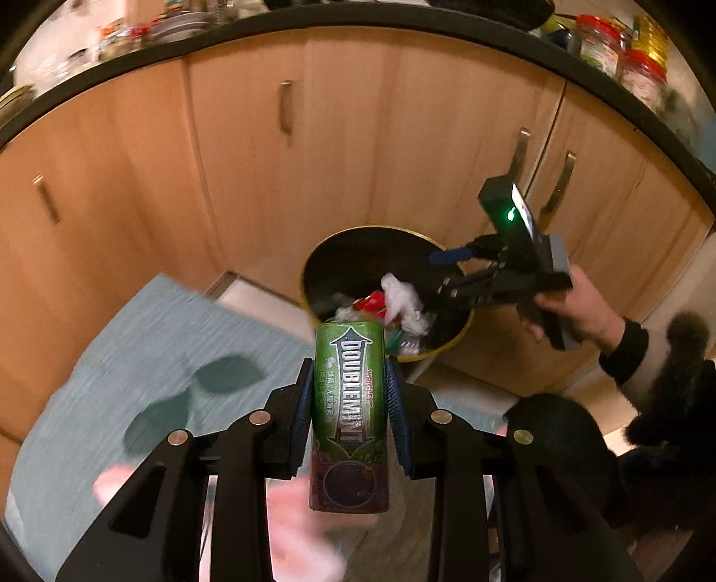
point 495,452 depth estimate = 0.07 m
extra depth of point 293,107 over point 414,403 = 0.28 m
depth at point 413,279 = 0.46 m
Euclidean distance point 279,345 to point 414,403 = 0.21 m
